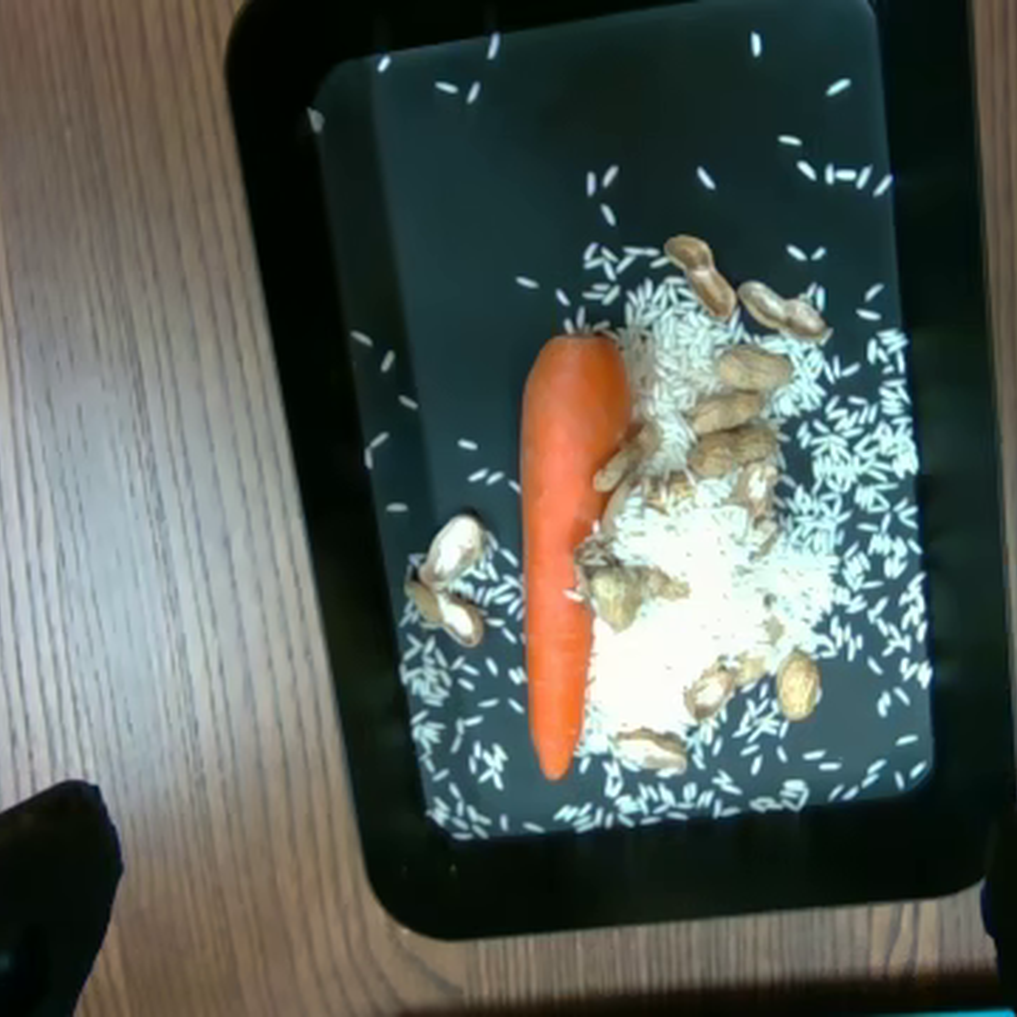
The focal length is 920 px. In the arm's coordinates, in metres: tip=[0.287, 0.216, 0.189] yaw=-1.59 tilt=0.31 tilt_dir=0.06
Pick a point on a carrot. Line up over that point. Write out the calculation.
Carrot: at (560, 552)
Going straight down, the gripper lands at: (567, 546)
Offset right in the picture ≈ -0.002 m
Offset up in the picture ≈ -0.002 m
Picture right, in the arm's axes = (cos(yaw), sin(yaw)) = (cos(-1.59), sin(-1.59)) = (-0.019, -1.000)
Picture up, in the arm's axes = (-sin(yaw), cos(yaw)) = (1.000, -0.019)
Move = offset right × picture right + offset up × picture up = -0.002 × (-0.019, -1.000) + (-0.002) × (1.000, -0.019) = (-0.002, 0.002) m
Target = tip + move = (0.287, 0.216) + (-0.002, 0.002) = (0.285, 0.218) m
Length of the move = √((-0.002)² + 0.002²) = 0.003 m
Lined up before the move (within 0.02 m)? 0.003 < 0.02, so yes
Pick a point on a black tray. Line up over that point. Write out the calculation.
Black tray: at (326, 425)
Going straight down, the gripper lands at: (567, 546)
Offset right in the picture ≈ -0.076 m
Offset up in the picture ≈ 0.033 m
Picture right, in the arm's axes = (cos(yaw), sin(yaw)) = (cos(-1.59), sin(-1.59)) = (-0.019, -1.000)
Picture up, in the arm's axes = (-sin(yaw), cos(yaw)) = (1.000, -0.019)
Move = offset right × picture right + offset up × picture up = -0.076 × (-0.019, -1.000) + 0.033 × (1.000, -0.019) = (0.034, 0.075) m
Target = tip + move = (0.287, 0.216) + (0.034, 0.075) = (0.321, 0.291) m
Length of the move = √(0.034² + 0.075²) = 0.082 m
Lined up before the move (within 0.02 m)? 0.082 ≥ 0.02, so no
